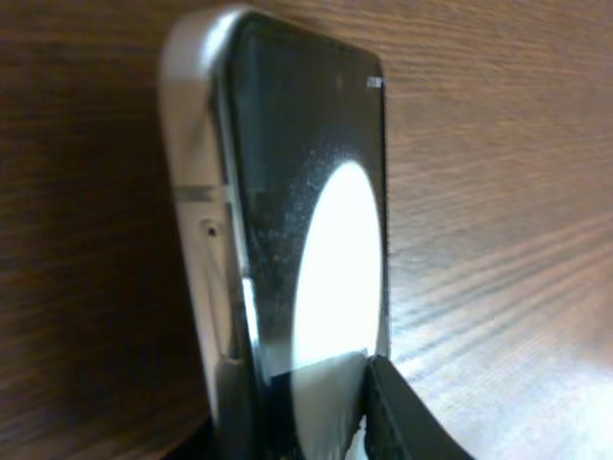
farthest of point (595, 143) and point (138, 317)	Point (595, 143)
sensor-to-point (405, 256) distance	129 millimeters
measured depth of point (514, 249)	166 millimeters
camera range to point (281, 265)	70 millimeters
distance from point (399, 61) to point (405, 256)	58 millimeters
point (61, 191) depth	72 millimeters
